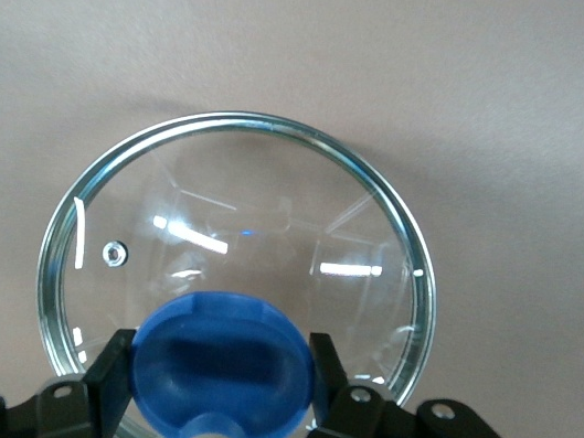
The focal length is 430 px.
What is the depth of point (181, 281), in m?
0.253
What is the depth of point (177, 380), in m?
0.142
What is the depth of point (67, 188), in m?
0.259
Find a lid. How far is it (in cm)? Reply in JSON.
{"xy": [235, 213], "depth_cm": 24.9}
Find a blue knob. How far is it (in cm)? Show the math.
Position in the image: (222, 378)
Endpoints: (214, 434), (232, 294)
Apparent span = sqrt((232 - 214)^2 + (434 - 294)^2) = 141 px
Real span ≈ 4.8 cm
Depth = focal length * real span / apparent span = 430 * 4.8 / 141 = 14.6 cm
